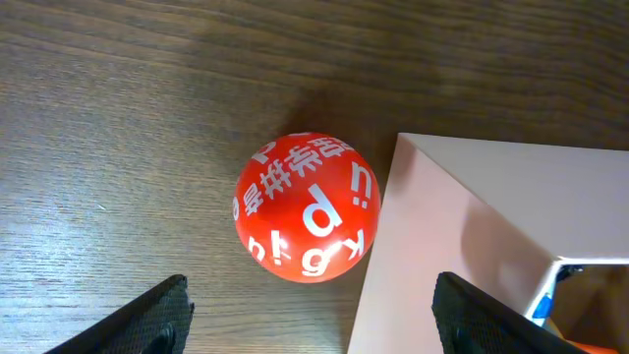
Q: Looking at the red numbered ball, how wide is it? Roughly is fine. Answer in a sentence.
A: The red numbered ball is approximately 0.06 metres in width.
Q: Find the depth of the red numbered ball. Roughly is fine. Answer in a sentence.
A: The camera sees the red numbered ball at a depth of 0.11 metres.
